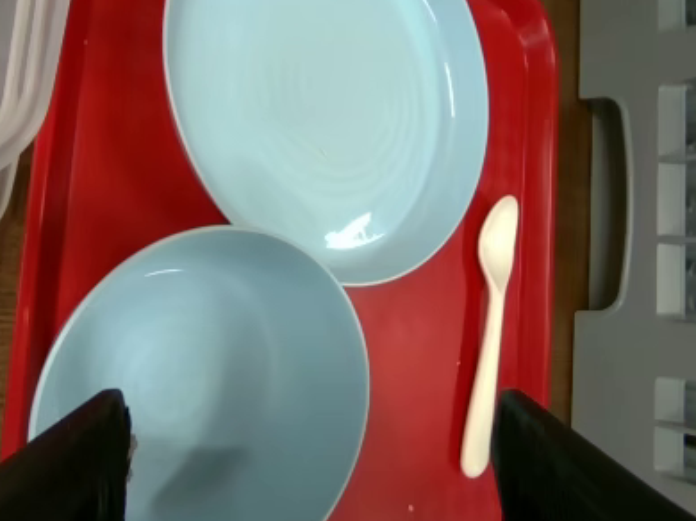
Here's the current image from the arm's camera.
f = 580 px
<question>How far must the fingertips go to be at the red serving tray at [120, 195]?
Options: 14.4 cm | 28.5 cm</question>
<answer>14.4 cm</answer>
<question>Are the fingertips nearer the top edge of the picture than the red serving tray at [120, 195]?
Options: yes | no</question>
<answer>no</answer>
